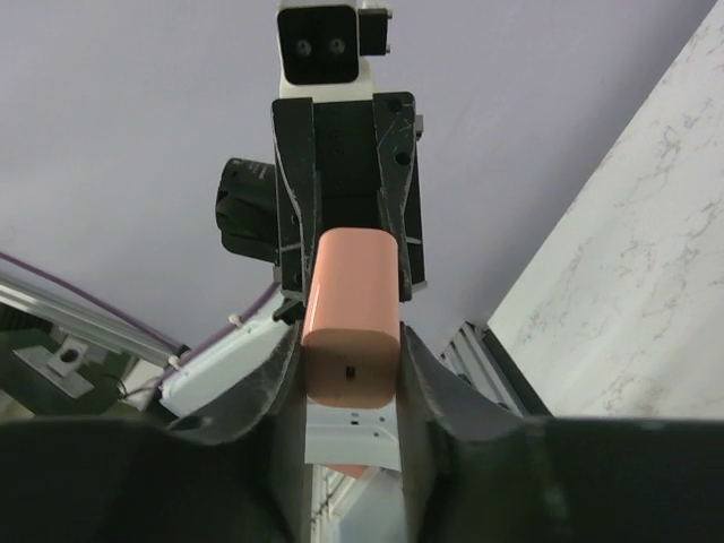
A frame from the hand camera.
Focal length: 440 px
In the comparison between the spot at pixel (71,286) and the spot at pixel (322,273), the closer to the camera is the spot at pixel (322,273).
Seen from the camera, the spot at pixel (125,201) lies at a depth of 28 inches.
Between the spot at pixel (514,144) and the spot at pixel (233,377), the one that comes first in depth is the spot at pixel (233,377).
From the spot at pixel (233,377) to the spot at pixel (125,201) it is 18 inches.
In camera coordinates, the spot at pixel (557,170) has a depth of 28 inches.
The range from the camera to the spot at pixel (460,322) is 31 inches.
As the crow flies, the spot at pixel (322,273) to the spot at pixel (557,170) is 27 inches.
